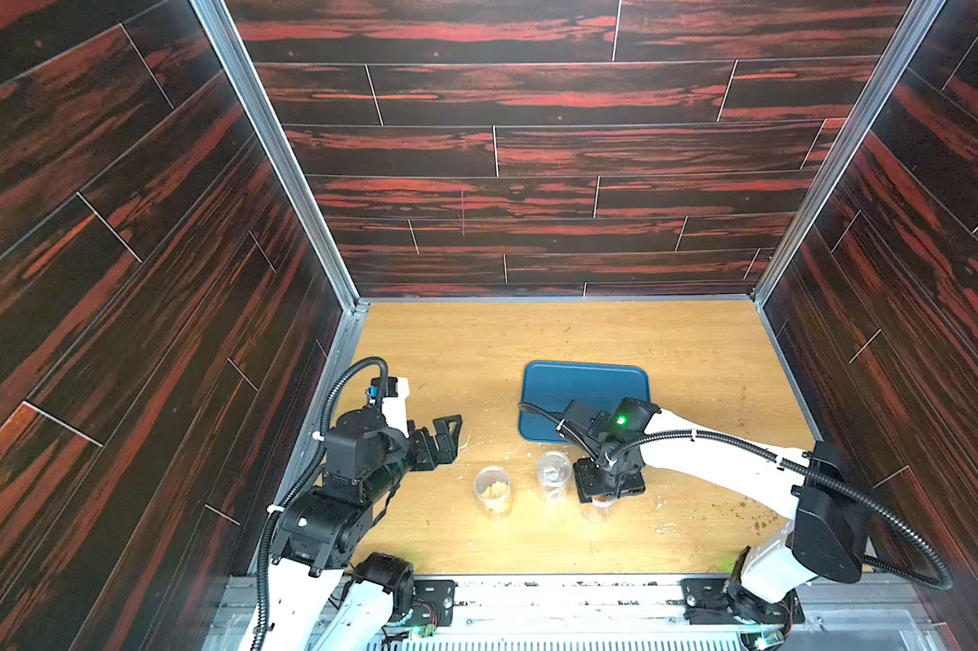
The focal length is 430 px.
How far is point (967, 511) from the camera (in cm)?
65.9
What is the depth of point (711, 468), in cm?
49.2
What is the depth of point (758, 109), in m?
0.852
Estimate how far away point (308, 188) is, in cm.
98.8
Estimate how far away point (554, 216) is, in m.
1.027
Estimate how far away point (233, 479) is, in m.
0.788
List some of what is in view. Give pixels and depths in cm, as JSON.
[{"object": "clear jar with yellow snacks", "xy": [492, 483], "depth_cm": 81.9}]
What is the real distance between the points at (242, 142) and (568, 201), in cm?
66.9
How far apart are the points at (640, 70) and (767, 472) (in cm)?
72.2
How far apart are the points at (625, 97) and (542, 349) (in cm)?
59.4
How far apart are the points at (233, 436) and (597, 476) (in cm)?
67.2
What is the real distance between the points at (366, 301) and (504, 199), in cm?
55.1
